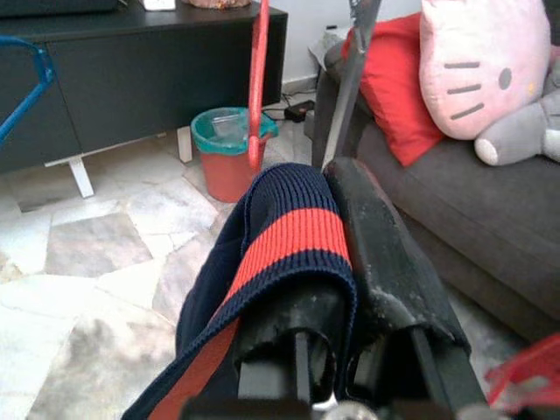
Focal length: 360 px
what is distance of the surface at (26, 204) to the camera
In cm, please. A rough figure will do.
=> 116 cm.
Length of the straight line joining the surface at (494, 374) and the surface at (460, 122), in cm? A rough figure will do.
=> 61 cm.
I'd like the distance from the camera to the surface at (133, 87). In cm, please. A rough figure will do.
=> 104 cm.
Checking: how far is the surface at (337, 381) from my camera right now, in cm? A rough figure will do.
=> 7 cm.
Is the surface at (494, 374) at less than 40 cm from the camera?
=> No.
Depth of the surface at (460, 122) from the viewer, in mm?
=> 772 mm.
